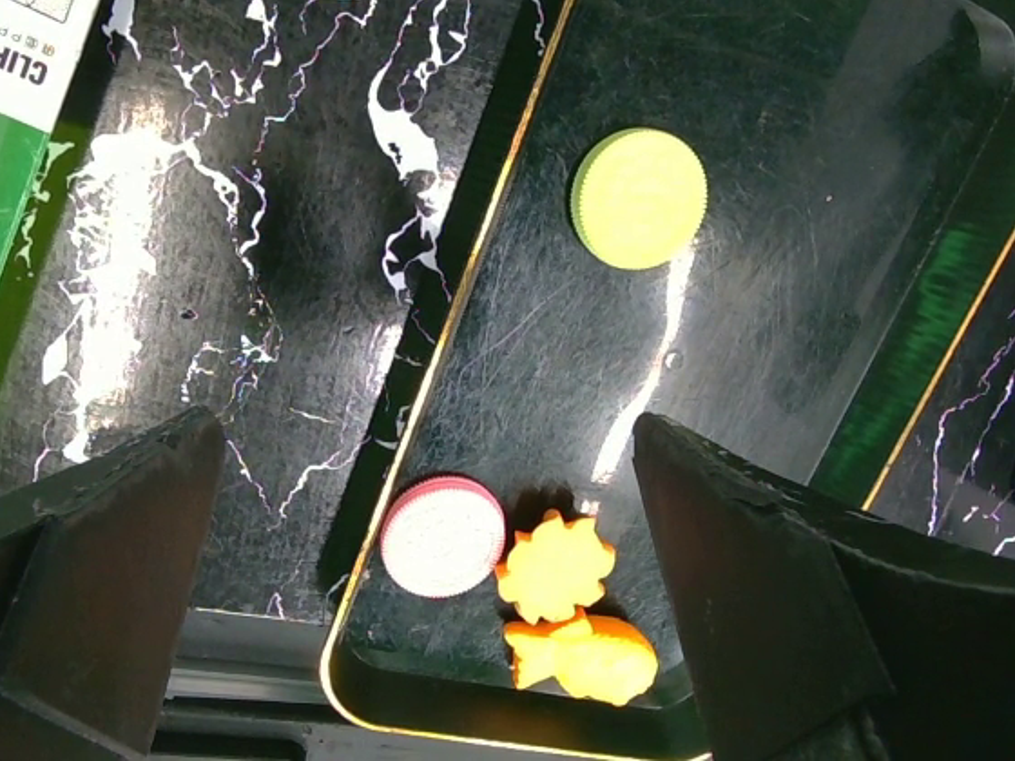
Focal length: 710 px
* **width of the lobed orange cookie located at x=553, y=569 in scene:** 4cm
* **the lobed orange cookie located at x=553, y=569 z distance from camera:** 25cm
